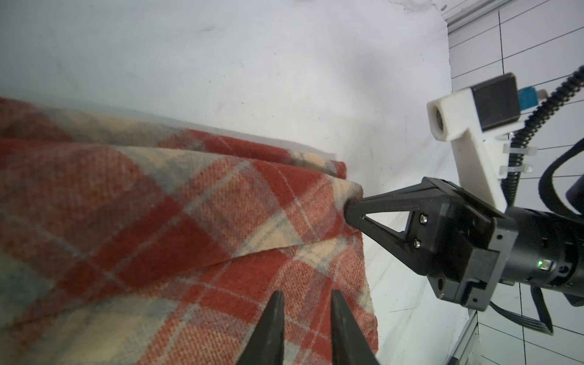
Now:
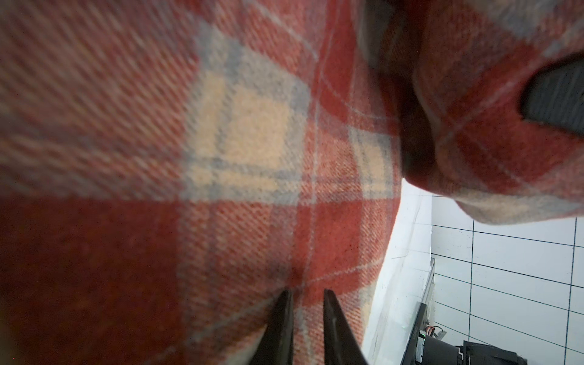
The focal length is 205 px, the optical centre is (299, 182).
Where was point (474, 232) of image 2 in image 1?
hidden
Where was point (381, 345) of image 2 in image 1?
out of view
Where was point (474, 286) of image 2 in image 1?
[528, 343]
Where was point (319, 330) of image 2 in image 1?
out of view
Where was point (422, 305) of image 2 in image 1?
[454, 359]
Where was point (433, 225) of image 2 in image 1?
hidden
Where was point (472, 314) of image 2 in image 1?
out of view
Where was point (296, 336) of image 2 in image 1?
out of view
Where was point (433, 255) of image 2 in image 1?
hidden
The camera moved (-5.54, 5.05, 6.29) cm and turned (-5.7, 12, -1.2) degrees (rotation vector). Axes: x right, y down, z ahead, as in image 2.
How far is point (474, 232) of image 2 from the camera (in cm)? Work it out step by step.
Same point in image 1: hidden, so can't triangulate
Depth ≈ 54.6 cm
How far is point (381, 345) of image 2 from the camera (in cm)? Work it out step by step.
Same point in image 1: out of view, so can't triangulate
Depth ≈ 23.8 cm
